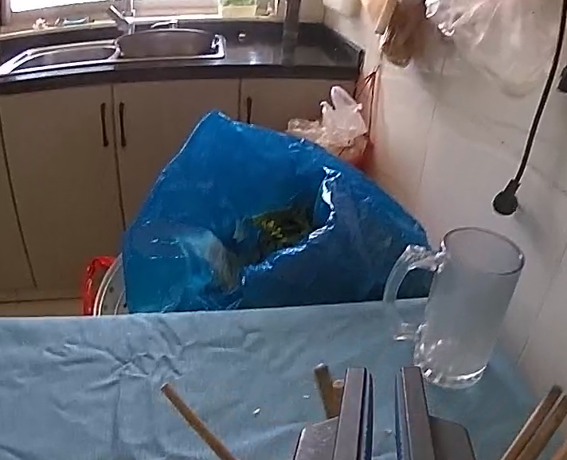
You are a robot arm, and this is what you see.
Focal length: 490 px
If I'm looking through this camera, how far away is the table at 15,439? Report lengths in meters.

0.382

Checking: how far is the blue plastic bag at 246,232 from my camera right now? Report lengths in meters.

0.822

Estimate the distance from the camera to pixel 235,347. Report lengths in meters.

0.508

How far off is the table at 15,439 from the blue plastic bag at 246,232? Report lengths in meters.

0.517

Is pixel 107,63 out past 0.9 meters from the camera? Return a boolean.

True

